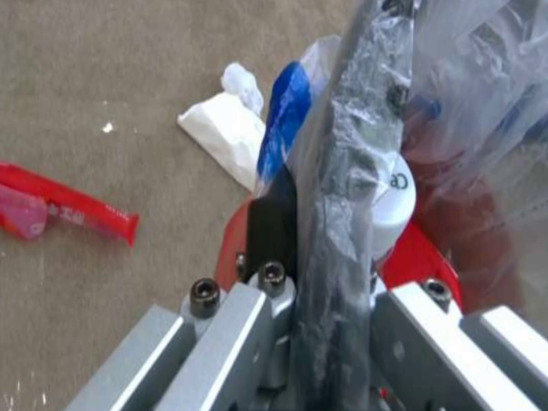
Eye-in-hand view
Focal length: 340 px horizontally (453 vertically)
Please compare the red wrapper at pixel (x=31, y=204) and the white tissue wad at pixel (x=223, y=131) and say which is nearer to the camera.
the red wrapper
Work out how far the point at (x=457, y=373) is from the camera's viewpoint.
2.7 in
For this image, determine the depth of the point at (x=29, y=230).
15.3 in
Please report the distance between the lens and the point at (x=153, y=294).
17.6 in
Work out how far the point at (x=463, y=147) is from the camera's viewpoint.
7.7 in
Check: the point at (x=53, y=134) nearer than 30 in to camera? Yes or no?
yes
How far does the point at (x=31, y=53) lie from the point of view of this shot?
18.5 in
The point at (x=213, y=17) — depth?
27.4 in
